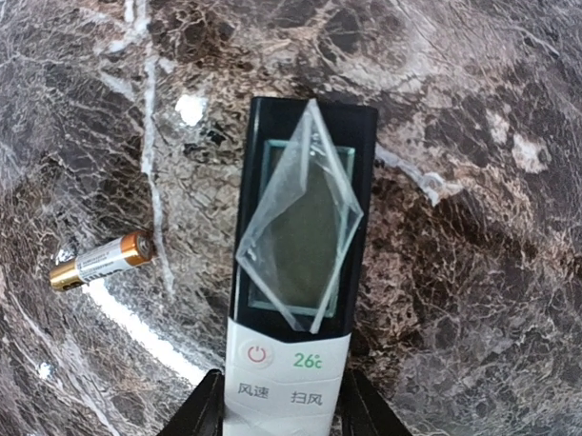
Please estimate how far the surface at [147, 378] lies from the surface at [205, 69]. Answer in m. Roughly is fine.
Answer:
Approximately 0.11 meters
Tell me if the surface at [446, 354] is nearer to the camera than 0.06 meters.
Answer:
Nope
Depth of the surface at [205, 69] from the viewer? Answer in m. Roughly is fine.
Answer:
Approximately 0.09 meters
